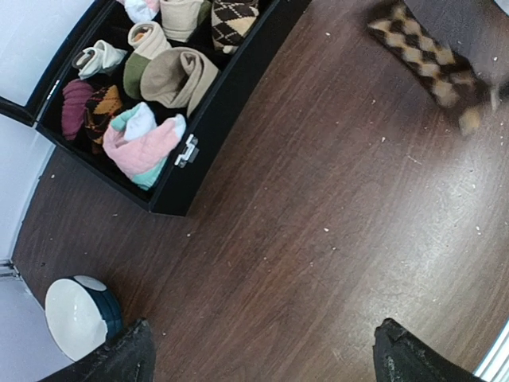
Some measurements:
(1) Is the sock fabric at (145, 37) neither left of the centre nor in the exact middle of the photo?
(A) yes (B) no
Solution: (B)
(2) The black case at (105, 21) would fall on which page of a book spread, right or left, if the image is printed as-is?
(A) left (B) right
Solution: (A)
